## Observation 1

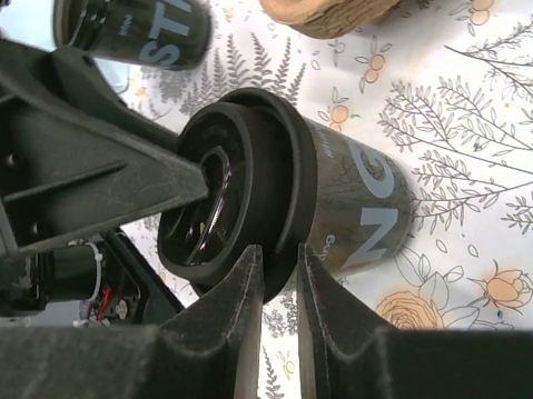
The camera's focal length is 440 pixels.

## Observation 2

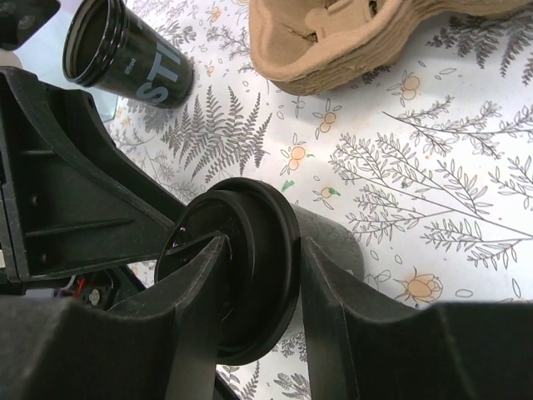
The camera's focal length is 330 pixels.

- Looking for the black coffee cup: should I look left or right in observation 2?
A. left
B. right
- A
